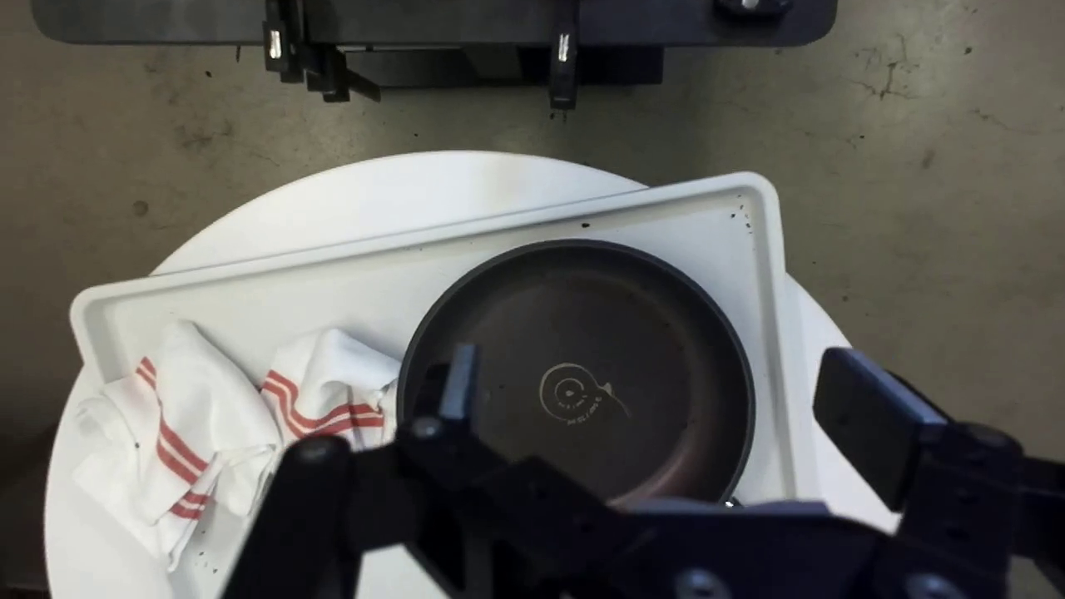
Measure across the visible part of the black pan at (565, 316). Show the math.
Actual size ~ 29.2 cm
Edge pixels: (434, 304), (753, 425)
Size in the image = sqrt((753 - 434)**2 + (425 - 304)**2) = 341 px
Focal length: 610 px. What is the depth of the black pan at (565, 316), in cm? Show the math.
Distance = focal length * actual size / size in the image = 610 * 29.2 / 341 = 52.2 cm
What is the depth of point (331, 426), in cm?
53.7
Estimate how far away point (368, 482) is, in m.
0.106
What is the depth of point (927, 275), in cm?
128.8
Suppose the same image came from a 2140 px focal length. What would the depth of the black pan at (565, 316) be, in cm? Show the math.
Distance = focal length * actual size / size in the image = 2140 * 29.2 / 341 = 183.2 cm
